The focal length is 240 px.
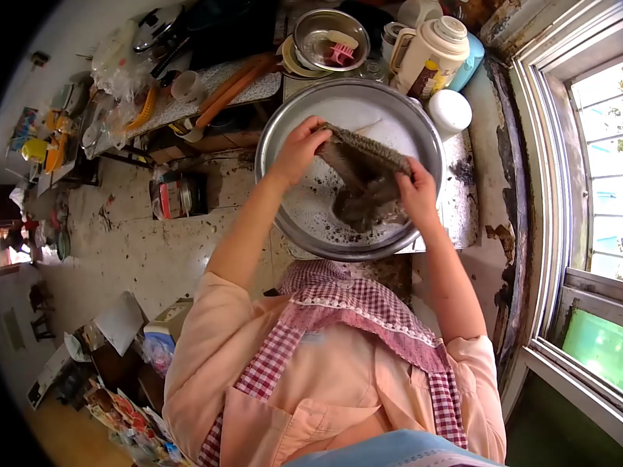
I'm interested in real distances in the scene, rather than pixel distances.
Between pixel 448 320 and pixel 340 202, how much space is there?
34.6 centimetres

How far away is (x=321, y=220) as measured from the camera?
547 mm

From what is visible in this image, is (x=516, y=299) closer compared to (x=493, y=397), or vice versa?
(x=493, y=397)

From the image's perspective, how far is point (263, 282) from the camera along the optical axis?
1.437m

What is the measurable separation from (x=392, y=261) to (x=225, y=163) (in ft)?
3.808

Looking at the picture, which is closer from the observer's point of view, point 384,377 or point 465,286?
point 384,377

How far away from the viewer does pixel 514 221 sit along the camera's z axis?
41.1cm

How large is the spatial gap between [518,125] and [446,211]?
0.322m

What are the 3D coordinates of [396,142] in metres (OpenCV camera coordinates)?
(0.199, -0.222, 0.518)

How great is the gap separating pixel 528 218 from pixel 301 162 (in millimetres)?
532

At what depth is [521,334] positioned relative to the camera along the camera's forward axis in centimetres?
40.3

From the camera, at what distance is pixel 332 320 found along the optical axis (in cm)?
23.9

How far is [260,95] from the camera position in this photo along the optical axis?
60.7 cm

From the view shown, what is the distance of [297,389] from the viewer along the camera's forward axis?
0.177 meters

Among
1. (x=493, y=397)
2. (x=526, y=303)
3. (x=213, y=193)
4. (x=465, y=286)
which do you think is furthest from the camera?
(x=213, y=193)

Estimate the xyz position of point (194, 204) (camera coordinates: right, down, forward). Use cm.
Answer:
(-70.5, -17.4, 130.5)

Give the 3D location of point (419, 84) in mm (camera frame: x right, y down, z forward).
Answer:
(238, -351, 436)

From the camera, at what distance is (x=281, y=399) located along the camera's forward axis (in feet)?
0.547

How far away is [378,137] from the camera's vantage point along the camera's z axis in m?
0.524

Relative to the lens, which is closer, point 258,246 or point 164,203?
point 258,246

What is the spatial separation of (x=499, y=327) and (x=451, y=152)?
0.514 metres

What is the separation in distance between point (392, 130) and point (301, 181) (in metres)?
0.254

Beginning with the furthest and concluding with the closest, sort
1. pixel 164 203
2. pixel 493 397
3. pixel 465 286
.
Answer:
pixel 164 203 → pixel 465 286 → pixel 493 397
